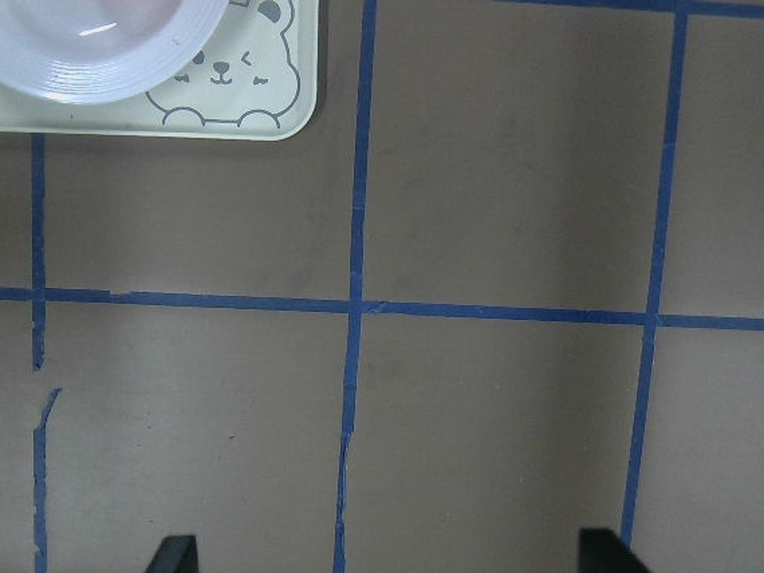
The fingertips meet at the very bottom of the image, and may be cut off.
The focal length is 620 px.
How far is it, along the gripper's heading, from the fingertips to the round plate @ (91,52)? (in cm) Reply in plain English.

31.5 centimetres ahead.

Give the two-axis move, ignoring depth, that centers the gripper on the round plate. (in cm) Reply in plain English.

You'd go 19.3 centimetres left and 22.7 centimetres up.

